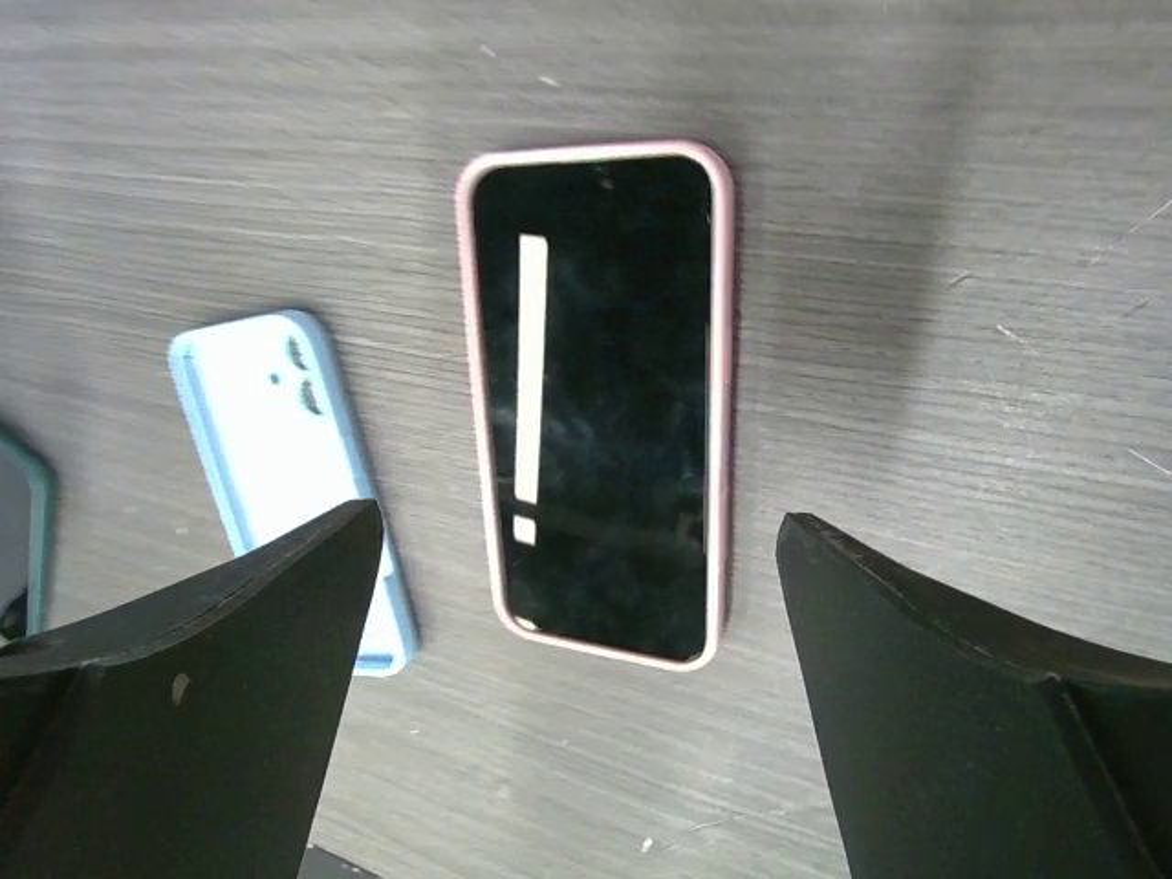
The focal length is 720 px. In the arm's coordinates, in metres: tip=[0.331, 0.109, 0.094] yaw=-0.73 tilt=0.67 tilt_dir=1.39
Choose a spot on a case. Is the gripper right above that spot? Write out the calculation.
Case: at (293, 467)
Spot straight below the gripper: (671, 429)
Offset right in the image ~ -0.159 m
Offset up in the image ~ -0.039 m
Image right, in the arm's axes = (cos(yaw), sin(yaw)) = (cos(-0.73), sin(-0.73)) = (0.745, -0.667)
Image up, in the arm's axes = (-sin(yaw), cos(yaw)) = (0.667, 0.745)
Move = offset right * image right + offset up * image up = -0.159 * (0.745, -0.667) + (-0.039) * (0.667, 0.745) = (-0.144, 0.077) m
Goal = tip + move = (0.331, 0.109) + (-0.144, 0.077) = (0.187, 0.186) m
Length of the move = sqrt((-0.144)**2 + 0.077**2) = 0.163 m
Lined up (within 0.02 m)? 0.163 >= 0.02, so no
